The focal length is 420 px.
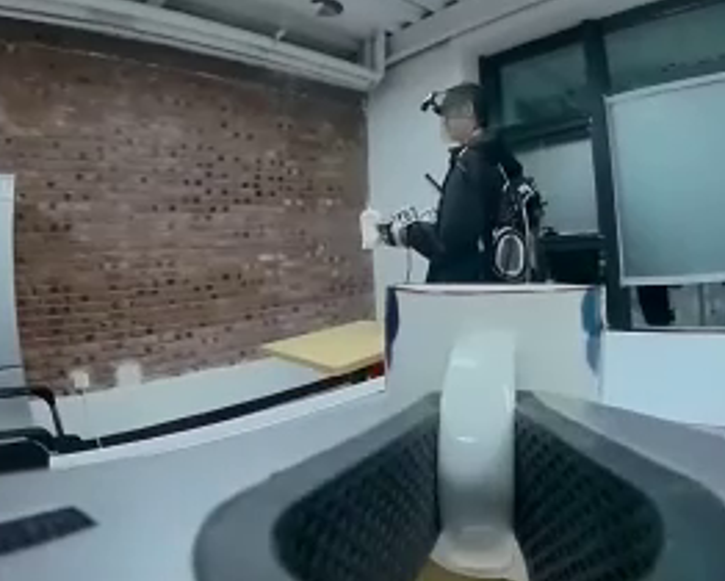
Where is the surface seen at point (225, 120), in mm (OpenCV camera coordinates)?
(-1040, -1180, 2935)

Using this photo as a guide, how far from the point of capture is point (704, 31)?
1.729 meters

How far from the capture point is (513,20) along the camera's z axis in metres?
2.351

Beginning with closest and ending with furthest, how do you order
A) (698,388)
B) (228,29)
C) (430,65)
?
(698,388) → (228,29) → (430,65)

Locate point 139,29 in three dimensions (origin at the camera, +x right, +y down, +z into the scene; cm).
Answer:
(-151.1, -153.6, 231.1)

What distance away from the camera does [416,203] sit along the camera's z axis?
3356 mm

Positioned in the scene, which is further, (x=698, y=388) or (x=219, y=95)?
(x=219, y=95)

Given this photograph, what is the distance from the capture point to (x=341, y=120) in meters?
3.515

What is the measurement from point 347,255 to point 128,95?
2.066 m

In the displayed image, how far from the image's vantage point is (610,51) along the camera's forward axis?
225.1cm

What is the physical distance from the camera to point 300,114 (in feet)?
10.748

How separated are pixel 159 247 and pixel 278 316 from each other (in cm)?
100.6

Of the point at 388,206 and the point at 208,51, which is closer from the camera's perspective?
the point at 208,51

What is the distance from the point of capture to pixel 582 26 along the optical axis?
2.244 meters

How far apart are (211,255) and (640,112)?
3101mm

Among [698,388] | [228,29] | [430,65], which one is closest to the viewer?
[698,388]

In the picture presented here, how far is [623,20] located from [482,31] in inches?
41.12

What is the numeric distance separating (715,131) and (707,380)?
249.6cm

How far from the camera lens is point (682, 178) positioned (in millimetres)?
2034

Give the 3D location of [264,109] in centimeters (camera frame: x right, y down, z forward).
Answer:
(-80.5, -134.6, 309.2)

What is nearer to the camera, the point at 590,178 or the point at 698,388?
the point at 698,388

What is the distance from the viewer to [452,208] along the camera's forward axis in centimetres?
148.8

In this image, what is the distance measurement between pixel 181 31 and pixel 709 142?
3.456 meters
